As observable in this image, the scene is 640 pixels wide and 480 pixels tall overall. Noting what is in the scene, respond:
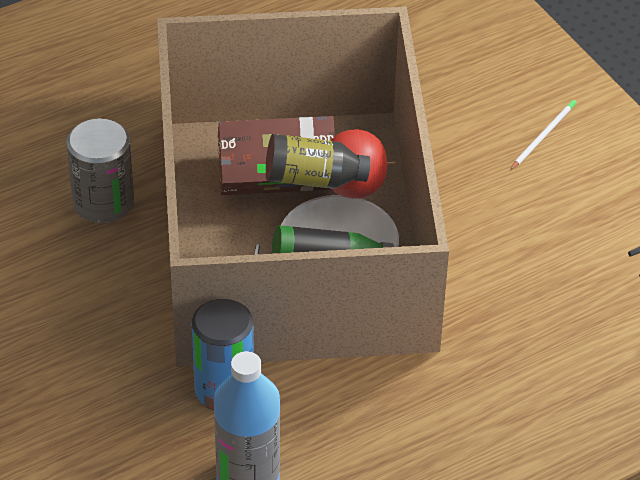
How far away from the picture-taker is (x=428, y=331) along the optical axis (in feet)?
7.841

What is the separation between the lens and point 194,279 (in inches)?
90.20

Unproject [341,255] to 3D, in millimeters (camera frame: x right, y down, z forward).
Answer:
(23, 17, 2287)

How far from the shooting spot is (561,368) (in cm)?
240.5

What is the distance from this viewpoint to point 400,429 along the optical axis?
2342 millimetres

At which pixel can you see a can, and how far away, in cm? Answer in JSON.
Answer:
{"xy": [100, 170], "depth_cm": 247.5}

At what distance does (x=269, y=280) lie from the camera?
2.303 meters

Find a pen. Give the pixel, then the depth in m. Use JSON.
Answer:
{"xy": [544, 133], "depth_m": 2.652}

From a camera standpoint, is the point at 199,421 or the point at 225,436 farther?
the point at 199,421

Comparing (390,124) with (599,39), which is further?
(599,39)

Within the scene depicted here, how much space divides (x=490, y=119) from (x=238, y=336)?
1.859 feet

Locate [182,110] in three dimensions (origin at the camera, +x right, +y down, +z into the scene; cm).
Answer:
(-17.1, -16.1, 264.3)

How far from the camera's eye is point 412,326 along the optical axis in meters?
2.381

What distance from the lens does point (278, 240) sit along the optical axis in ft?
7.913

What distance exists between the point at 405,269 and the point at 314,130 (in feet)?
0.921

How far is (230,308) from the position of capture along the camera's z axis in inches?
90.42

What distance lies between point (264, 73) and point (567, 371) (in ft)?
1.761

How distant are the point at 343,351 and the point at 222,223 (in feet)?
0.816

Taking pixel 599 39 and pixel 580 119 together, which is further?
pixel 599 39
